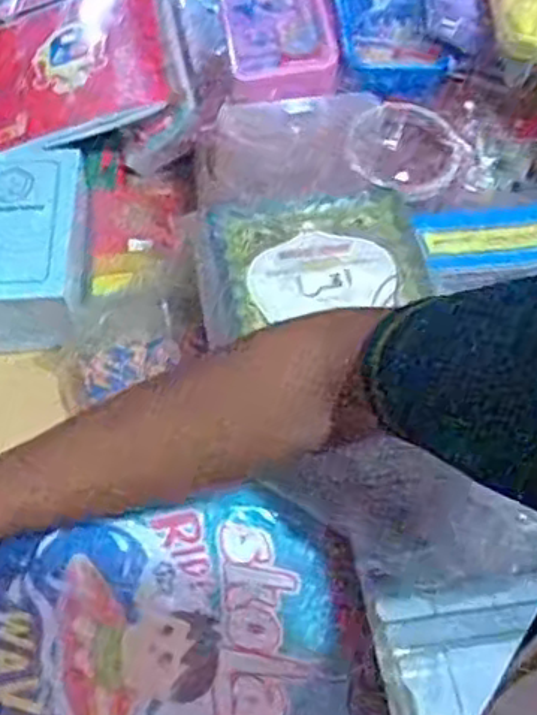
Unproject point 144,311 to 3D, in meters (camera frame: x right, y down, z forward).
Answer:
(-0.097, -0.036, 0.689)

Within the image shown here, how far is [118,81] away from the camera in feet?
2.559

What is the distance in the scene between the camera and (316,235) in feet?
2.109

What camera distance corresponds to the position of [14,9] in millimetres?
844

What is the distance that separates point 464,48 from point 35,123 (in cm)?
37.0

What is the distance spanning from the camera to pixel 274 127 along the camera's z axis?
685 mm

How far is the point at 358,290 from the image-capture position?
0.623 meters

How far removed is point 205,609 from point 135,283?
0.280 meters

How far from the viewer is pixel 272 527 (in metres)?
0.555

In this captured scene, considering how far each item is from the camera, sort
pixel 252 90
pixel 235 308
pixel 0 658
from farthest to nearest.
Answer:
pixel 252 90
pixel 235 308
pixel 0 658

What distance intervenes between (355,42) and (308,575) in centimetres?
43.9

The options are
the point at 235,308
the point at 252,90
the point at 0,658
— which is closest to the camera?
the point at 0,658

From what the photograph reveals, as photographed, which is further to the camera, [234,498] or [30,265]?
[30,265]

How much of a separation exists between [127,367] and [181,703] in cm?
26.4

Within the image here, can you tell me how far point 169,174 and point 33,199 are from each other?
159mm

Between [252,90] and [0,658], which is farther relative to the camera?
[252,90]

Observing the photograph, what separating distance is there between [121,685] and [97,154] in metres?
0.480

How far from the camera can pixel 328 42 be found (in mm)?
728

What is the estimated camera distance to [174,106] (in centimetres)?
77.0

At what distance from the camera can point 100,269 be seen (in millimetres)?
728

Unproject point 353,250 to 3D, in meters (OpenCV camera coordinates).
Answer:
(0.060, -0.077, 0.640)

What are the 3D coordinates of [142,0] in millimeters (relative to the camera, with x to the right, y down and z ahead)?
(-119, -337, 819)

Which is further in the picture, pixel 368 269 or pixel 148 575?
pixel 368 269
